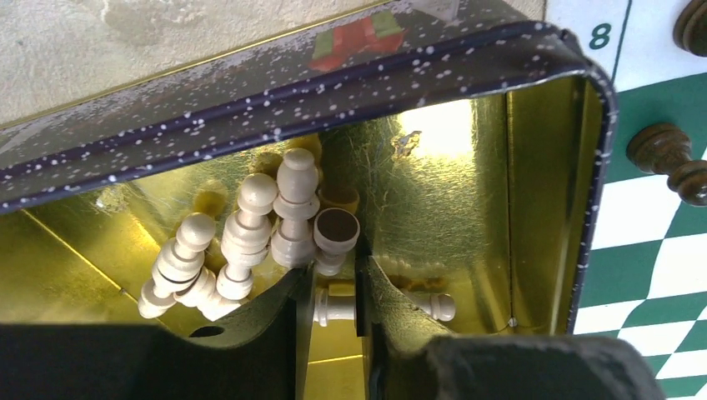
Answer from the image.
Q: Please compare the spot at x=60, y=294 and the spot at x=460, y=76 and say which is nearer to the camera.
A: spot at x=460, y=76
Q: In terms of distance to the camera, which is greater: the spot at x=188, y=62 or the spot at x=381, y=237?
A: spot at x=381, y=237
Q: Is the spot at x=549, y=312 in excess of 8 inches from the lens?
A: Nope.
